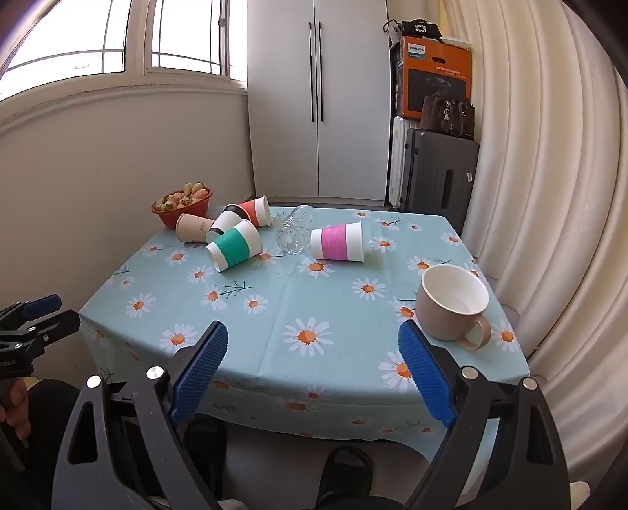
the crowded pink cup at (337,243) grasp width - 6.2cm
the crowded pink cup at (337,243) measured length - 9.2cm
